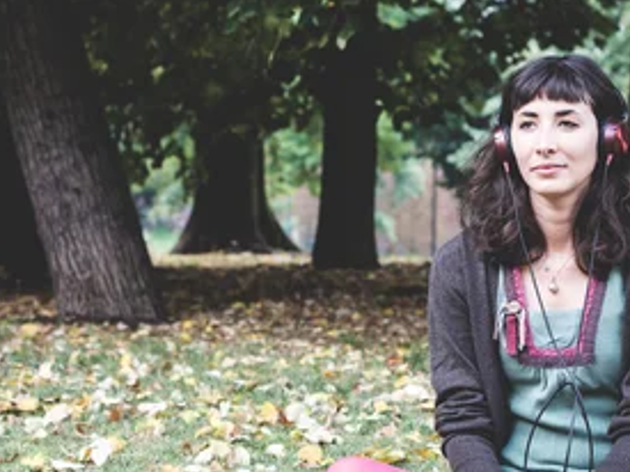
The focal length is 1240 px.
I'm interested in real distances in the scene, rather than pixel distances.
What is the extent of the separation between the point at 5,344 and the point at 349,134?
7831mm

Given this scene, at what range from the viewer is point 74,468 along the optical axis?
4.73 metres

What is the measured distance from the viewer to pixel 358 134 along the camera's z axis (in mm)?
15436

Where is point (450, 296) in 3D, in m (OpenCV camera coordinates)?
(0.37, 0.17, 3.44)

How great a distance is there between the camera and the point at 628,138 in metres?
3.36

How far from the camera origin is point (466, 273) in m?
3.44

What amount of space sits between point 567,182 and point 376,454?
6.52ft

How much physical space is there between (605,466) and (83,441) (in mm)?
2775

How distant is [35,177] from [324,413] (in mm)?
4258

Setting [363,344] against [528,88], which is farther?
[363,344]

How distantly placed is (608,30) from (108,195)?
6.50 m

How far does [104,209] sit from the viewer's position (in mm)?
9391

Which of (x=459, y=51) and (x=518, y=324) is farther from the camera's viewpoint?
(x=459, y=51)

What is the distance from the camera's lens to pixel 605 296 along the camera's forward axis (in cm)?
336

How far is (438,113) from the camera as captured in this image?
1594 cm

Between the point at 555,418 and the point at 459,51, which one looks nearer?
the point at 555,418

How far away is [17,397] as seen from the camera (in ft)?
20.6

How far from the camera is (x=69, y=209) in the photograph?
9336 mm

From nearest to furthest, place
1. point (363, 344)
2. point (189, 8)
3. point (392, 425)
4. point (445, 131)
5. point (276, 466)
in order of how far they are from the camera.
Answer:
point (276, 466) → point (392, 425) → point (363, 344) → point (189, 8) → point (445, 131)

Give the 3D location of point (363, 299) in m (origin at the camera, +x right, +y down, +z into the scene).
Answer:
(0.45, 0.59, 11.55)

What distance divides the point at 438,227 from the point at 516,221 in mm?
42502

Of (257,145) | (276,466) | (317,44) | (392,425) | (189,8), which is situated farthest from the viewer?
(257,145)

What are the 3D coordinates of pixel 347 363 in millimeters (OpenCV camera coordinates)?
(196, 780, 7588)
